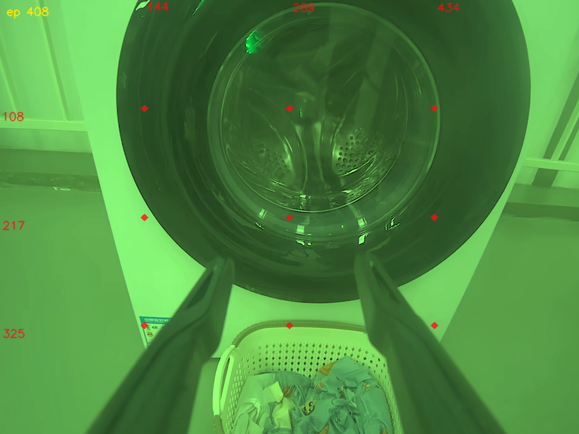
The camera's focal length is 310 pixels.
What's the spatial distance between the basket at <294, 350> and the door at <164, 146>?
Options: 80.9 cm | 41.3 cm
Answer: 41.3 cm
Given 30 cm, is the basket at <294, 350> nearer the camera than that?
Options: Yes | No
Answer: No
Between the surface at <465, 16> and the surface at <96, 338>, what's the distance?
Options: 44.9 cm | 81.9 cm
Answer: 81.9 cm
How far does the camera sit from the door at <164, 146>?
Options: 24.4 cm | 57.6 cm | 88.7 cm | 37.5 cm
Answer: 37.5 cm
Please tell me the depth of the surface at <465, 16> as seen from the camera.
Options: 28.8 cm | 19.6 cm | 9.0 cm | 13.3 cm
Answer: 28.8 cm
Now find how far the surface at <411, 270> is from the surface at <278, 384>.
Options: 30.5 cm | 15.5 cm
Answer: 30.5 cm
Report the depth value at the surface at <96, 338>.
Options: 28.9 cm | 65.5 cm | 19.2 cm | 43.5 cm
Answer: 65.5 cm
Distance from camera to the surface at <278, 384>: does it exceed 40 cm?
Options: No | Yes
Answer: Yes
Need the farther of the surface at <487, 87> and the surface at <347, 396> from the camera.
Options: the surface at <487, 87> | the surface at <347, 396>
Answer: the surface at <347, 396>
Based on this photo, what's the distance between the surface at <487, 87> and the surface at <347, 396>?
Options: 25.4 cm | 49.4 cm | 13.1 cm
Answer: 49.4 cm
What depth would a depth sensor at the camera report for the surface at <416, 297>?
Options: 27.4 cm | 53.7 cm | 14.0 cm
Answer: 53.7 cm
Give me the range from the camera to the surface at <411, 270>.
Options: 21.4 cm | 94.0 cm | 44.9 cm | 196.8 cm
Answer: 44.9 cm
